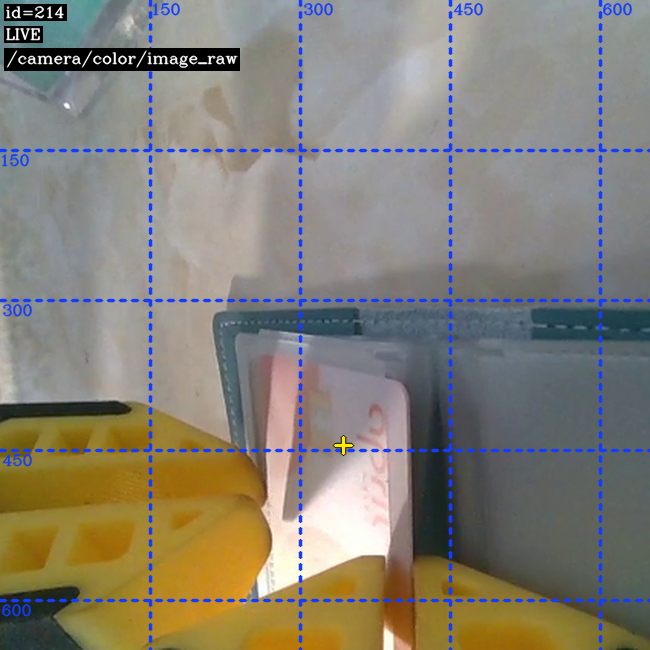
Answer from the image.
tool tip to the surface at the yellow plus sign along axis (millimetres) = 25
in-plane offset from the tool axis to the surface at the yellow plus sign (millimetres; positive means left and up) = +10, +9
